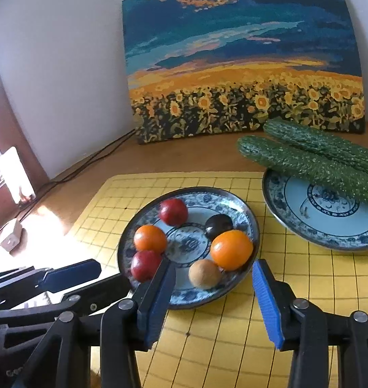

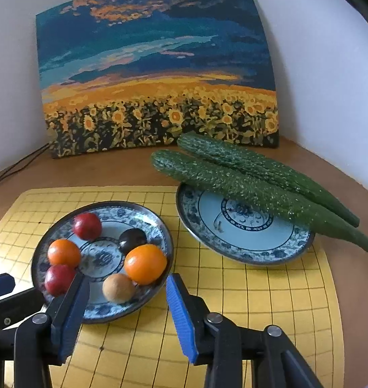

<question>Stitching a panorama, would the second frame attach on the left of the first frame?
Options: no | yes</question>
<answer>no</answer>
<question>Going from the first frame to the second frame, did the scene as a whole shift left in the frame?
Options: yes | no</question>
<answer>yes</answer>
